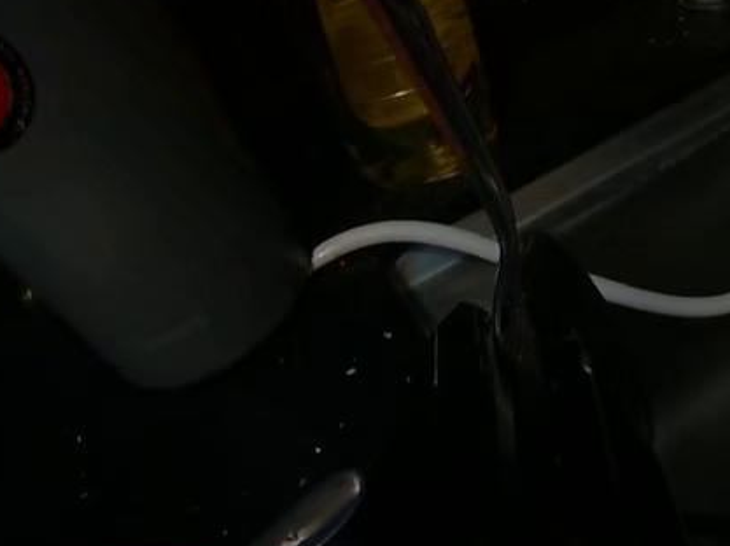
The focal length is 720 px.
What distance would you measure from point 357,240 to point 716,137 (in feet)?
0.68

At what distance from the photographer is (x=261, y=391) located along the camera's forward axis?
0.31 metres

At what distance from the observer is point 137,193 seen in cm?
28.0

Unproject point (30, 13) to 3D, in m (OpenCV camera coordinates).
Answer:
(-0.106, -0.083, 0.233)

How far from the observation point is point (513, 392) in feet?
0.25

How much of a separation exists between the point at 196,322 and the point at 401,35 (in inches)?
10.70

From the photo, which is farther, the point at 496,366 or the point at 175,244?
the point at 175,244

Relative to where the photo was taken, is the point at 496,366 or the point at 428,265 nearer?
the point at 496,366

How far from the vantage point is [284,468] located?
0.899 ft

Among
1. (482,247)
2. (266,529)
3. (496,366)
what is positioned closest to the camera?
(496,366)

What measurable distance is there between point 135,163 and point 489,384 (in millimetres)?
226

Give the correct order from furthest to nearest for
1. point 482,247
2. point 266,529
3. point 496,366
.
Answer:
point 482,247 > point 266,529 > point 496,366

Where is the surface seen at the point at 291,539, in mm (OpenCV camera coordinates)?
(-23, 85, 237)

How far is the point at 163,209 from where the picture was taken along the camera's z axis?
289 millimetres

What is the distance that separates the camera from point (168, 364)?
32.6cm

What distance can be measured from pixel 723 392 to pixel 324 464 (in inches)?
11.45

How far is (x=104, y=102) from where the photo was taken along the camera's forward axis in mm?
257

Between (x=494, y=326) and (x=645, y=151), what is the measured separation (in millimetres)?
326

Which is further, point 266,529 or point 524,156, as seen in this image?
point 524,156

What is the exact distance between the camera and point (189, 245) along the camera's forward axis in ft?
0.99

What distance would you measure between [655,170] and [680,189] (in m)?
0.02

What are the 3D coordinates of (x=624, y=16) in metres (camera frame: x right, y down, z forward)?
(0.163, -0.161, 0.429)

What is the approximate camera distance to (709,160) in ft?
1.25
